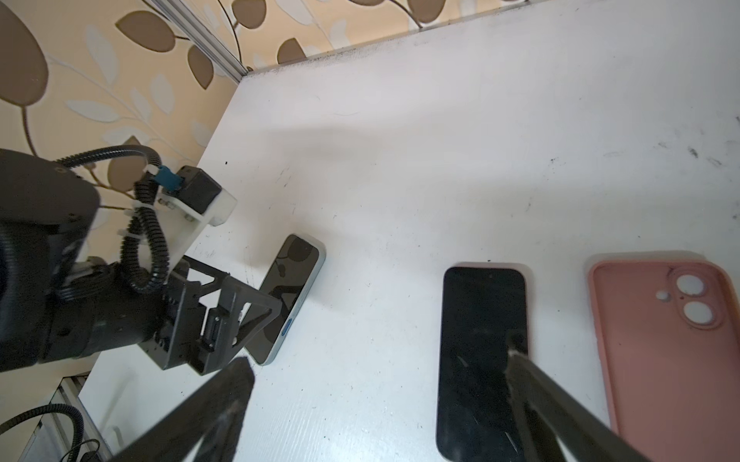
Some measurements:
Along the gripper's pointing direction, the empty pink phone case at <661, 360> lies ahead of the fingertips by 2.3 inches.
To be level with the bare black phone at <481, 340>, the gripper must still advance 3.8 inches.
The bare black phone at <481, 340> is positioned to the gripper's right.
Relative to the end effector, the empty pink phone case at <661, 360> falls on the right.
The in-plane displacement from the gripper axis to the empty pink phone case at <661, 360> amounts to 7.6 inches to the right and 2.7 inches down.
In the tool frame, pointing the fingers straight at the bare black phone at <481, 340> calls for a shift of 3.5 inches to the right and 3.7 inches down.
